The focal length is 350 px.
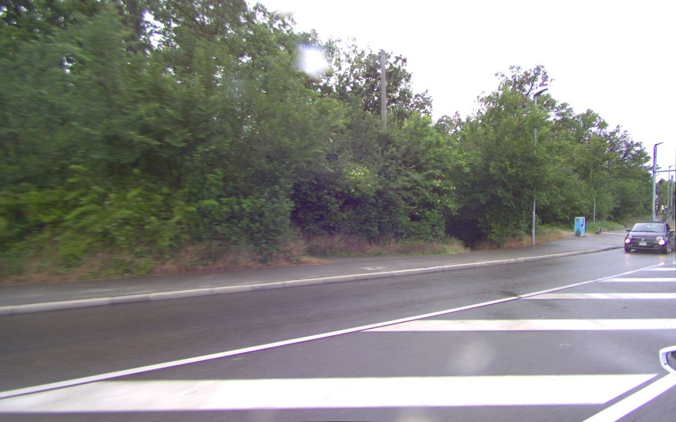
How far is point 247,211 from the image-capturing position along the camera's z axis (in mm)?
10363

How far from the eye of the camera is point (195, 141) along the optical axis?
386 inches

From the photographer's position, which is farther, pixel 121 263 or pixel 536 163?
pixel 536 163

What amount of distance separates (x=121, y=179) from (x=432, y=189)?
12539 mm

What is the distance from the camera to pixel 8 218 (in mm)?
8253

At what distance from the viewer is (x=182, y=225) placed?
9.47 m

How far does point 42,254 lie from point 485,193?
18277mm

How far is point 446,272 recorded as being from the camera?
32.0 feet

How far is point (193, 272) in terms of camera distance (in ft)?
30.3

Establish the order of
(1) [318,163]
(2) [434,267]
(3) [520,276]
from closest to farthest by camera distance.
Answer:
(3) [520,276], (2) [434,267], (1) [318,163]

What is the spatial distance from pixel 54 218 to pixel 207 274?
3853 mm

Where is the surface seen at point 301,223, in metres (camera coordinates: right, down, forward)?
(-1.73, 0.42, 15.20)

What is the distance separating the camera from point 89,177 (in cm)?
878

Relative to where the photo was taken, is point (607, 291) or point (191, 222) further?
point (191, 222)

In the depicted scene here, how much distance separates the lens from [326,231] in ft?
50.3

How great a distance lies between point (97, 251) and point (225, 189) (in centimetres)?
343

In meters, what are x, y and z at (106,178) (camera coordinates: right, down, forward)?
(-5.92, -0.84, 8.75)

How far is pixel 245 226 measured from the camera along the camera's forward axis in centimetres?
1030

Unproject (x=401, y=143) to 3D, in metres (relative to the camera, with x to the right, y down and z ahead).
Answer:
(2.90, -3.20, 16.39)

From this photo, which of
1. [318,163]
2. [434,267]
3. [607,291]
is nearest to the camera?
[607,291]

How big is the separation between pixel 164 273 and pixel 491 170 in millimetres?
16036

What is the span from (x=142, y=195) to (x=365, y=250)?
27.7 feet

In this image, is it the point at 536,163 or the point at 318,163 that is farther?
the point at 536,163
